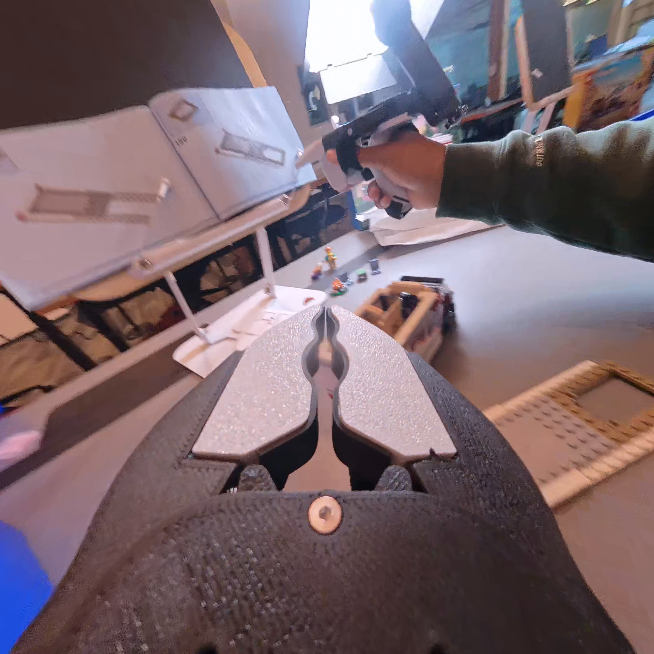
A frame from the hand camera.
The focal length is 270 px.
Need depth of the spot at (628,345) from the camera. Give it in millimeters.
I'd say 232 mm.

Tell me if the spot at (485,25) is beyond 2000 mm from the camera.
Yes

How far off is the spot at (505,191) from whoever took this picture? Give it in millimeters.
Roughly 254 mm from the viewpoint.

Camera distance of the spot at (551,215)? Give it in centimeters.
The spot at (551,215) sits about 24.5 cm away.

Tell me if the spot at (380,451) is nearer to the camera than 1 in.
No

